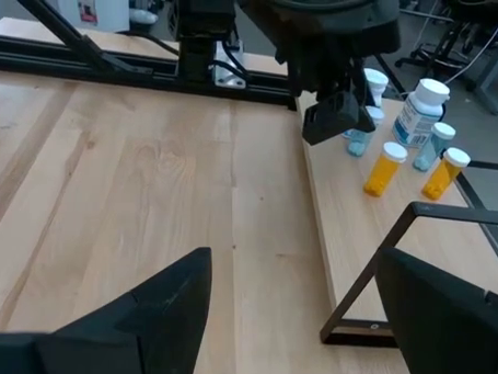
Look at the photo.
Input: Does the right side of the frame lie nearer to the white cap at 458,158 than the left side does?
Output: Yes.
Input: If this photo were printed as a transparency, would the bottle at 436,144 appear on the left or right when viewed face-down?
Output: Left.
